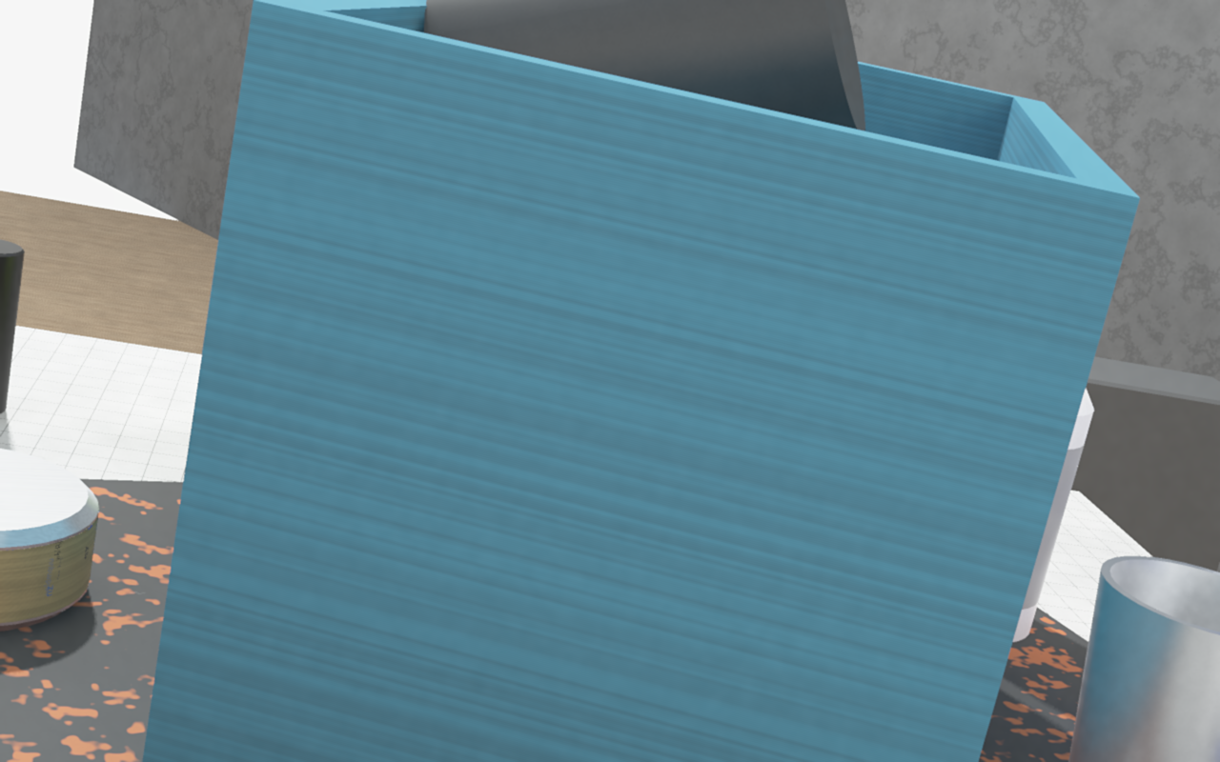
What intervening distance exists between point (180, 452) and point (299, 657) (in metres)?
0.337

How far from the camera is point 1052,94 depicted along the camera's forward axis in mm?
2969

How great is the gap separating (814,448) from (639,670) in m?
0.069

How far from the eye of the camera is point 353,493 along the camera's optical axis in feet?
1.344

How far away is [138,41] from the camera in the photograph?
5.058m

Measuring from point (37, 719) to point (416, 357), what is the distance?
0.187 m

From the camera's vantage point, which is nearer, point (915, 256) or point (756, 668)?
point (915, 256)

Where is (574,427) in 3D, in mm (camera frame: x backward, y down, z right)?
(-396, 11, -8)

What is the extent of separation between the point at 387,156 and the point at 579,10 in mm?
102

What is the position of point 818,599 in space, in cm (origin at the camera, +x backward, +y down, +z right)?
(-39.5, 5.0, 4.8)

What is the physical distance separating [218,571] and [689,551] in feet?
0.384

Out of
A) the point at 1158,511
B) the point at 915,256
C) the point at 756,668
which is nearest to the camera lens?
the point at 915,256

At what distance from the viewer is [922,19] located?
314.9 cm

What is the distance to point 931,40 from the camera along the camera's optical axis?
3136 millimetres

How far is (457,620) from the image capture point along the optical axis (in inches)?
16.24

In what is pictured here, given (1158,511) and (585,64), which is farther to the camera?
(1158,511)

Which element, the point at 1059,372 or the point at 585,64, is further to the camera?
the point at 585,64

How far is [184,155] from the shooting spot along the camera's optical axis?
16.117ft

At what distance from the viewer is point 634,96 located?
0.377 metres

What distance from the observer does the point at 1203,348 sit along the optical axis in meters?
2.799

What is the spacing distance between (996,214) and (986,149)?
0.288 m

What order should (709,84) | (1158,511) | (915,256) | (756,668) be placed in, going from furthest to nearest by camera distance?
(1158,511) → (709,84) → (756,668) → (915,256)

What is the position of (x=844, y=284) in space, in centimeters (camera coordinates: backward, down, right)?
(-37.8, -2.1, 5.2)
